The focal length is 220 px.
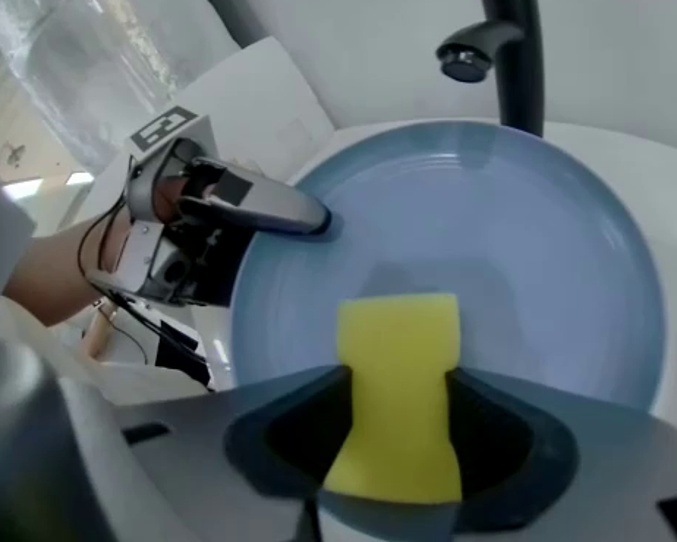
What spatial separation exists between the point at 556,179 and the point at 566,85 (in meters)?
0.159

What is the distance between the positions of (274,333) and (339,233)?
0.274ft

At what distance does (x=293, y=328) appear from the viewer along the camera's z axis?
0.497ft

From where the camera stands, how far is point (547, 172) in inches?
3.76

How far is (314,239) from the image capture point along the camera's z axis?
16.7 cm

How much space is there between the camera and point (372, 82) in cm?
28.1

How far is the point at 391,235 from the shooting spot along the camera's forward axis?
150 millimetres

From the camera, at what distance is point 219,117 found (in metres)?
0.321

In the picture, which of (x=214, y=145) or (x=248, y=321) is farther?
(x=214, y=145)

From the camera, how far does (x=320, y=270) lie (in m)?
0.161

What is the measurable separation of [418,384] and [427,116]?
0.350 meters

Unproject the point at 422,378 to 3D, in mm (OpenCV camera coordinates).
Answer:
(35, 48, 86)

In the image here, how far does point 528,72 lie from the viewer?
0.084 metres

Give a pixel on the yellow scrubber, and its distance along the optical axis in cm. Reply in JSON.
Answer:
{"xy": [397, 356], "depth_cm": 9.5}

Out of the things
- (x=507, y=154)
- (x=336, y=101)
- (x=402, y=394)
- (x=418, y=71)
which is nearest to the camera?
(x=402, y=394)

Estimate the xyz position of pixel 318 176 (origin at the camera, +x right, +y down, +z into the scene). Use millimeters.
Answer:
(-18, -75, 172)

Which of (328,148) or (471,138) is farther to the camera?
(328,148)

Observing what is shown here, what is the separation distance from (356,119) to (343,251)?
0.332 meters
